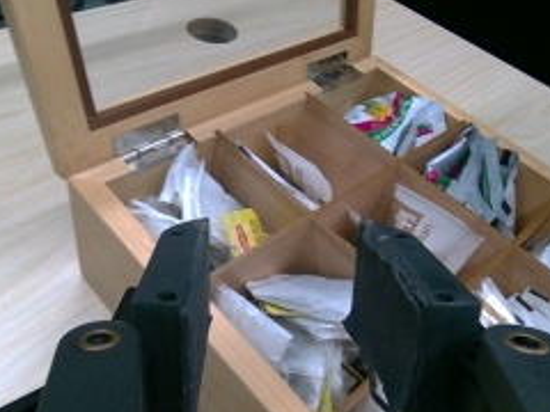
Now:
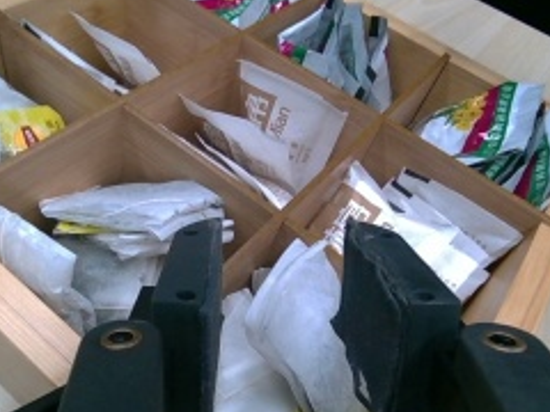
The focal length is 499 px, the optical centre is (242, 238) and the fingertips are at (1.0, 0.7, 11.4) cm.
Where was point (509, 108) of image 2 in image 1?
out of view
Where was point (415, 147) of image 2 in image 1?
[539, 271]
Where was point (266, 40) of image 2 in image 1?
[418, 168]
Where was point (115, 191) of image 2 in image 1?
[304, 283]
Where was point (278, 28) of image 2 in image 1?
[426, 158]
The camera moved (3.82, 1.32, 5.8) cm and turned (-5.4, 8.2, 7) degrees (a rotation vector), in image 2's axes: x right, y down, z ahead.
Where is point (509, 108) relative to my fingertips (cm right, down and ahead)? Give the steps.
Same point in image 1: out of view, so can't triangulate
Depth ~ 20.9 cm
Right of the camera = (x - centre x) * depth / focal length = (509 - 242) * 20.9 / 499 = 11.2 cm
Down from the camera = (y - centre y) * depth / focal length = (108 - 238) * 20.9 / 499 = -5.4 cm
Offset = (right, down, depth) - fingertips = (11.2, -5.4, 20.9) - (1.0, 0.7, 11.4) = (10.2, -6.1, 9.5) cm
Is that point where the fingertips would close? no
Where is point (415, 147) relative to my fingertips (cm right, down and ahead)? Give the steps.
Same point in image 1: (539, 271)
Lens distortion: small
With the camera's turn undone = (539, 271) rotated by (5.4, -8.2, -7) degrees = (449, 194)
Disparity in y = 194 - 147 = 47 px
Pixels from centre = 194 - 238 = -44 px
Depth = (focal length * move down - pixels from centre * move ahead) / disparity = (499 * 1.32 - (-44) * 5.8) / 47 = (658.68 - (-255.2)) / 47 = 913.88 / 47 = 19.4 cm
Right of the camera = (x - centre x) * depth / focal length = (415 - 242) * 19.4 / 499 = 6.7 cm
Down from the camera = (y - centre y) * depth / focal length = (147 - 238) * 19.4 / 499 = -3.5 cm
Offset = (right, down, depth) - fingertips = (6.7, -3.5, 19.4) - (1.0, 0.7, 11.4) = (5.7, -4.2, 8.0) cm
Is that point where the fingertips would close? no
